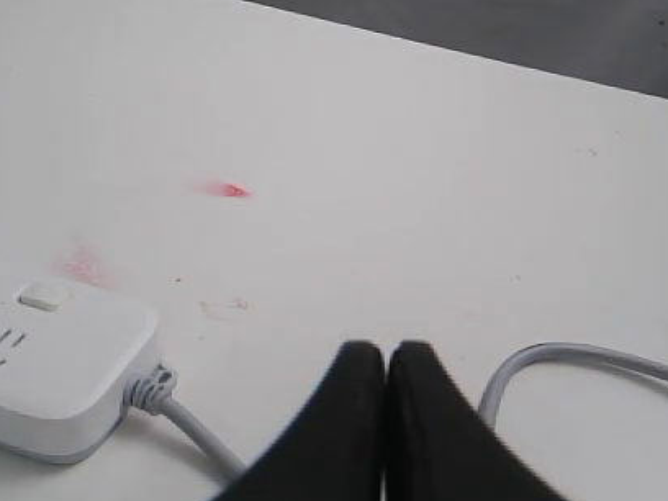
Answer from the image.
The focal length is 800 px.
How far is the surface at <501, 336> to the surface at <84, 308>? (in cm) 19.8
Identify whichever of the surface at <375, 76> and the surface at <506, 454> lies farther from the camera. surface at <375, 76>
camera to the surface at <501, 336> distance pls
(in cm) 40.3
